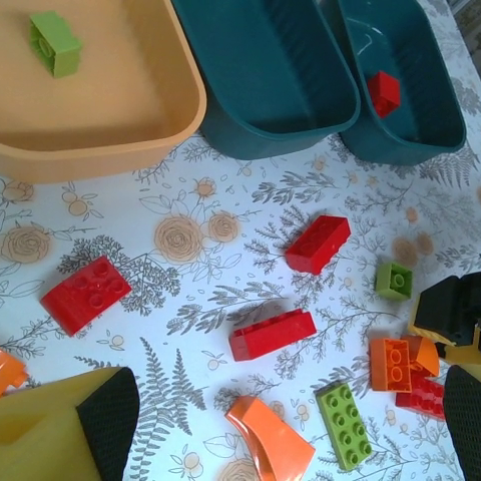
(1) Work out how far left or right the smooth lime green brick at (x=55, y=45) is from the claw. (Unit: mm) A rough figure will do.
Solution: About 168 millimeters left, I think.
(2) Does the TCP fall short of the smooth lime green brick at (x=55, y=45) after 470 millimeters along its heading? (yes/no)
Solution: no
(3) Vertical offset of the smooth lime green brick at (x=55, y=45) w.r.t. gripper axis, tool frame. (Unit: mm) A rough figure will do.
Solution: Go 77 millimeters up.
